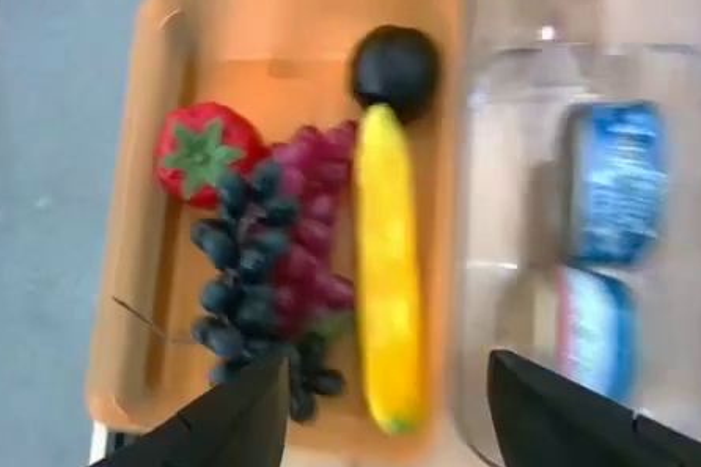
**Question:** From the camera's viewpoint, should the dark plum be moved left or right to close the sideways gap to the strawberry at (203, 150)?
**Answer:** left

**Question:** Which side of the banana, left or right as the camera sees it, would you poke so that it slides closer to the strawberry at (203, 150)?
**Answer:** right

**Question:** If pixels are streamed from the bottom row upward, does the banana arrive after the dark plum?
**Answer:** no

